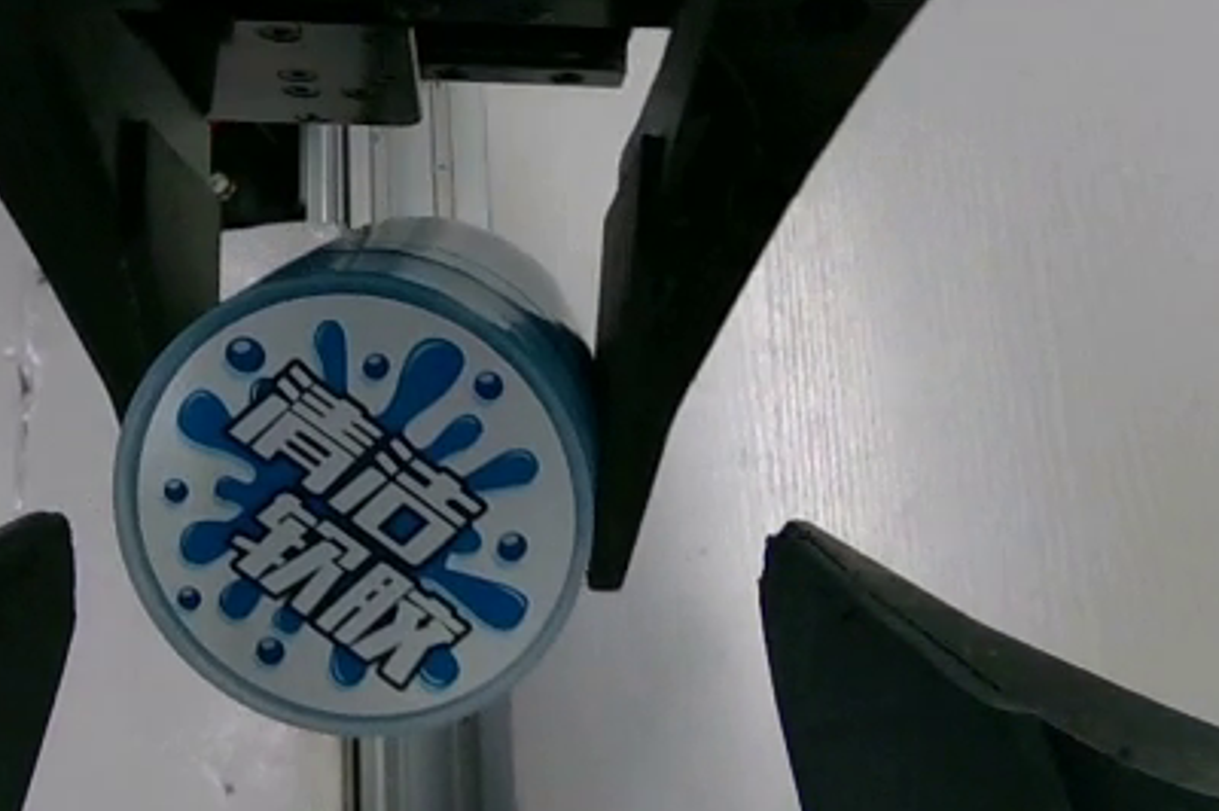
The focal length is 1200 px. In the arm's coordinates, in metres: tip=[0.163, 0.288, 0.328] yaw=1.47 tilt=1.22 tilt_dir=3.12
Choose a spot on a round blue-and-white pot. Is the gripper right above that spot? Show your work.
Round blue-and-white pot: pixel (355, 468)
Going straight down, the gripper lands at: (430, 559)
Gap right in the picture ≈ -0.009 m
Gap up in the picture ≈ 0.011 m
Picture right, in the arm's axes = (cos(yaw), sin(yaw)) = (cos(1.47), sin(1.47)) = (0.101, 0.995)
Picture up, in the arm's axes = (-sin(yaw), cos(yaw)) = (-0.995, 0.101)
Move = gap right × picture right + gap up × picture up = -0.009 × (0.101, 0.995) + 0.011 × (-0.995, 0.101) = (-0.012, -0.008) m
Goal = tip + move = (0.163, 0.288) + (-0.012, -0.008) = (0.151, 0.280) m
Length of the move = √((-0.012)² + (-0.008)²) = 0.014 m
Lined up (within 0.02 m)? 0.014 < 0.02, so yes
